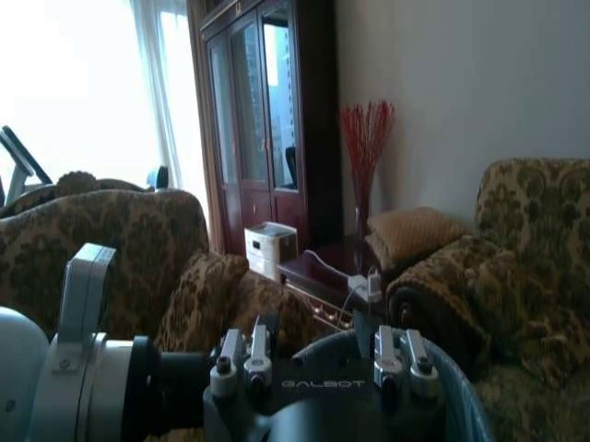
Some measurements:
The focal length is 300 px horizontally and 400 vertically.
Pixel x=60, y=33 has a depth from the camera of 9.2 ft.
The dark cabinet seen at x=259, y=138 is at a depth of 9.1 ft.
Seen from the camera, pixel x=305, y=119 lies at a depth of 7.5 ft.
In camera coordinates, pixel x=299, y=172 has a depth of 7.7 ft.
